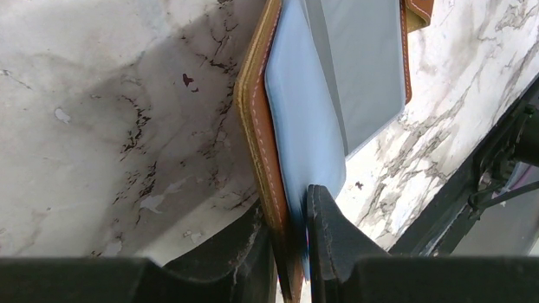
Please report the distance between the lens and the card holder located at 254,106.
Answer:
9.9cm
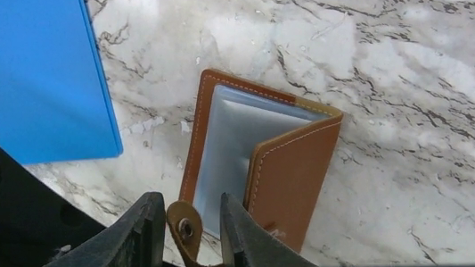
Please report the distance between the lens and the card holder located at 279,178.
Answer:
16.1cm
